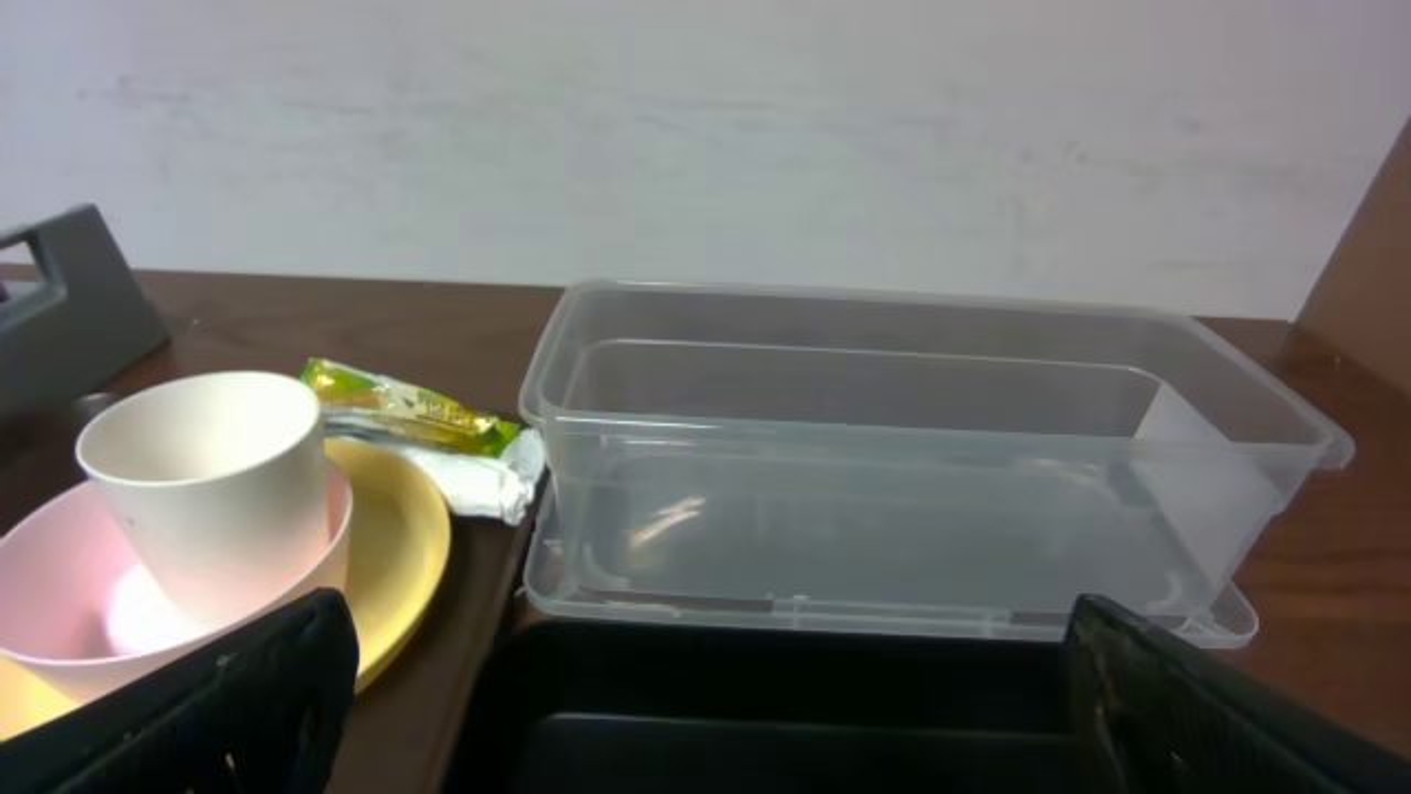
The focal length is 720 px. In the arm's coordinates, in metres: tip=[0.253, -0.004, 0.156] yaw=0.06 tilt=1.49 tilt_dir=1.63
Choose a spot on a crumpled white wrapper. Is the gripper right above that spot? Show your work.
Crumpled white wrapper: pixel (486, 468)
Spot straight below the gripper: below the image
Error right in the image: about -0.103 m
Error up in the image: about 0.218 m
Image right, in the arm's axes = (cos(yaw), sin(yaw)) = (cos(0.06), sin(0.06)) = (0.998, 0.060)
Image up, in the arm's axes = (-sin(yaw), cos(yaw)) = (-0.060, 0.998)
Move = error right * image right + error up * image up = -0.103 * (0.998, 0.060) + 0.218 * (-0.060, 0.998) = (-0.116, 0.211) m
Target = tip + move = (0.253, -0.004) + (-0.116, 0.211) = (0.137, 0.207) m
Length of the move = sqrt((-0.116)^2 + 0.211^2) = 0.241 m
Lined up (within 0.02 m)? 0.241 >= 0.02, so no
